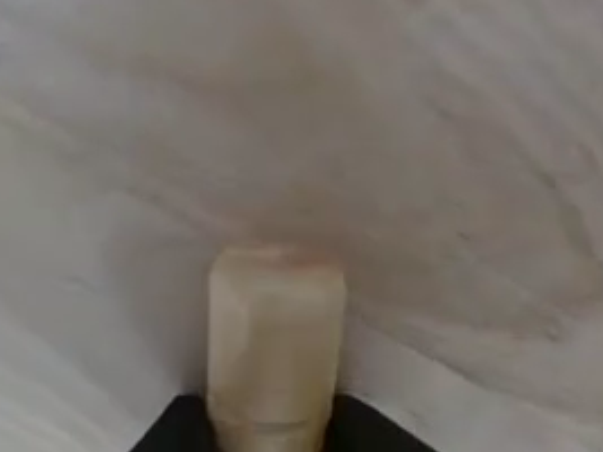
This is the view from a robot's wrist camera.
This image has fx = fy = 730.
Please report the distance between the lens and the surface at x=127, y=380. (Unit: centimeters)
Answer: 9.6 cm
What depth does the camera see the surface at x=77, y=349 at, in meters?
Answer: 0.094 m
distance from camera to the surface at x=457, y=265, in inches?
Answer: 3.6 in
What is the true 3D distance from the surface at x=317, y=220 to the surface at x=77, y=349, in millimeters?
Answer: 36 mm
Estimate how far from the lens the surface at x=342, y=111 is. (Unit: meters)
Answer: 0.085 m
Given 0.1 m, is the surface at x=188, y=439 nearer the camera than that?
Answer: yes
